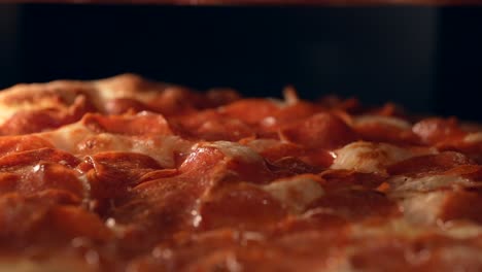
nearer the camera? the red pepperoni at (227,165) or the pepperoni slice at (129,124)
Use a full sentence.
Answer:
Measured from the camera, the closer of the red pepperoni at (227,165) and the pepperoni slice at (129,124) is the red pepperoni.
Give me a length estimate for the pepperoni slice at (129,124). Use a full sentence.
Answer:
Lengthwise, the pepperoni slice at (129,124) comes in at around 3.6 cm.
